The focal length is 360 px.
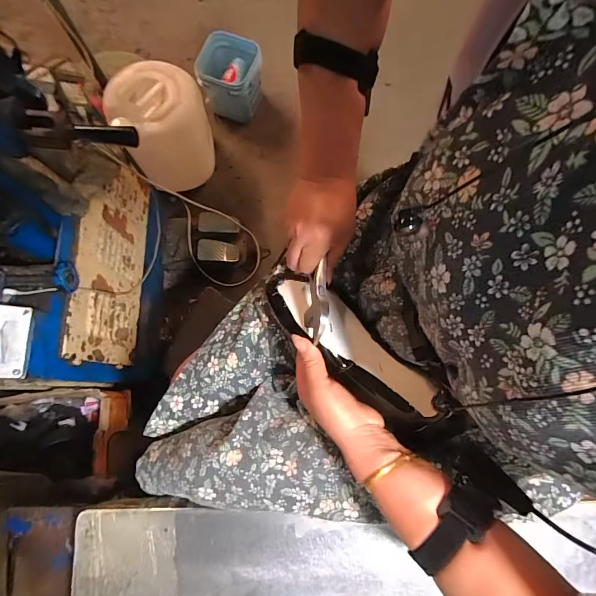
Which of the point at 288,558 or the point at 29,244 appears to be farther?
the point at 29,244

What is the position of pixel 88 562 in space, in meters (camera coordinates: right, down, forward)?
(-0.272, 0.344, 0.454)

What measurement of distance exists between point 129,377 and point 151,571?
0.626 metres

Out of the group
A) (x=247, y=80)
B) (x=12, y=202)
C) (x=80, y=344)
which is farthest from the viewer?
(x=247, y=80)

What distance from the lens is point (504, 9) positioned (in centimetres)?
18.4

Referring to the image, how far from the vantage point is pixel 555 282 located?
0.585 feet

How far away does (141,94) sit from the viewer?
3.784 ft

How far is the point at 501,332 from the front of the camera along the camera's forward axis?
213mm

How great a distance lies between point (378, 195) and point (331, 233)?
0.112 m

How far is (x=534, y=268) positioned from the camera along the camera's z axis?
19.1 centimetres

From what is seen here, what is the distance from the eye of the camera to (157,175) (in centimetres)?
124.9

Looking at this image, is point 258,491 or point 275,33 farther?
point 275,33

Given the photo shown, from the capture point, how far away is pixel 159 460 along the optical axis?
1.524 feet

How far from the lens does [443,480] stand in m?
0.321

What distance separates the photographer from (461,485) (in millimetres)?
324

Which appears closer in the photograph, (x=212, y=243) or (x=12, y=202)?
(x=12, y=202)

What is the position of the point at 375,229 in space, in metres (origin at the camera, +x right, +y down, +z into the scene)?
(0.098, -0.086, 0.460)

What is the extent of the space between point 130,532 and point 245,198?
46.23 inches

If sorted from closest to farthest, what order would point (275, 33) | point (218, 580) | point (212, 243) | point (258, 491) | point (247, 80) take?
point (258, 491) < point (218, 580) < point (212, 243) < point (247, 80) < point (275, 33)

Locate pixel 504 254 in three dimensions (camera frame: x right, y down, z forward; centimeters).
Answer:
(11.3, -2.4, 20.1)

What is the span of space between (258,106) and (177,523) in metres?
1.534

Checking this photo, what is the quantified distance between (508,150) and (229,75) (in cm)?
145.8

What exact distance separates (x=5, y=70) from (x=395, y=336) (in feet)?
1.787
